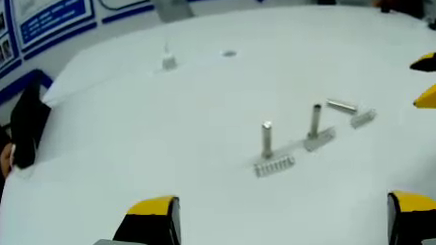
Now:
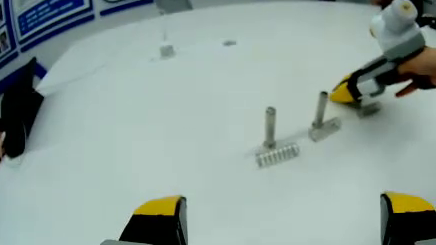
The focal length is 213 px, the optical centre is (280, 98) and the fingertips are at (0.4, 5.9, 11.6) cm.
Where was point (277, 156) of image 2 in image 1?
[274, 166]
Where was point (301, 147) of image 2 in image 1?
[296, 157]
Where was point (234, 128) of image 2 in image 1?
[233, 140]
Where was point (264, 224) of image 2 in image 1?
[261, 229]
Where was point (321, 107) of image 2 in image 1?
[315, 119]
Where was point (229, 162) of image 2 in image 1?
[229, 172]
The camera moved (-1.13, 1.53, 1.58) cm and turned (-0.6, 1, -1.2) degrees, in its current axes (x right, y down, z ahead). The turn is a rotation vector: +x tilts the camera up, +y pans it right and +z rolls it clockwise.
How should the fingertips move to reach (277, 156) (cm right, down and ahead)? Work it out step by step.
Same point in image 1: (274, 166)
Lens distortion: small
With the camera's turn undone = (274, 166) rotated by (0.6, -1, 1.2) degrees = (269, 163)
Disparity in x = 269 - 277 = -8 px, too small to triangulate
Depth by eye ≈ 25.6 cm
Right of the camera ≈ -0.3 cm
Down from the camera ≈ 7.2 cm
Offset = (right, down, depth) - fingertips = (-0.3, 7.2, 25.6) - (0.4, 5.9, 11.6) = (-0.7, 1.3, 14.0) cm
Between the fingers? no
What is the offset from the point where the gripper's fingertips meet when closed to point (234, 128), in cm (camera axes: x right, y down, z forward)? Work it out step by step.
Same point in image 1: (233, 140)
Lens distortion: small
With the camera's turn undone = (233, 140) rotated by (0.6, -1, 1.2) degrees = (228, 137)
Disparity in y = 137 - 128 = 9 px, too small to triangulate
Depth by eye ≈ 29.3 cm
Right of the camera ≈ -6.5 cm
Down from the camera ≈ 4.3 cm
Offset = (right, down, depth) - fingertips = (-6.5, 4.3, 29.3) - (0.4, 5.9, 11.6) = (-6.9, -1.6, 17.7) cm
Between the fingers? no
